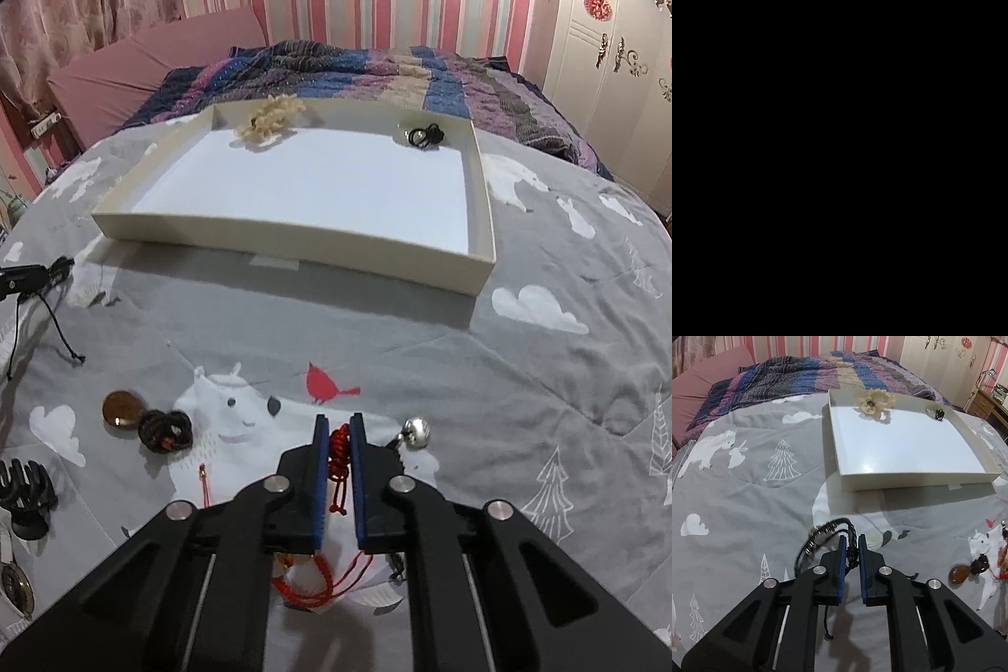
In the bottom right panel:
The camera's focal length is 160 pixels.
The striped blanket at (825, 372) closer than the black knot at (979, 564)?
no
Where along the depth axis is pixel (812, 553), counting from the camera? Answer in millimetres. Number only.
157
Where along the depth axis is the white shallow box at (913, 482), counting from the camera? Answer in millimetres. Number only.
191
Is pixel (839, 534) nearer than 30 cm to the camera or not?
yes
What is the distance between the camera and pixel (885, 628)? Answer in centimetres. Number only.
12.2
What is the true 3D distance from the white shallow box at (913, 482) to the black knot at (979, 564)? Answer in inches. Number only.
5.7
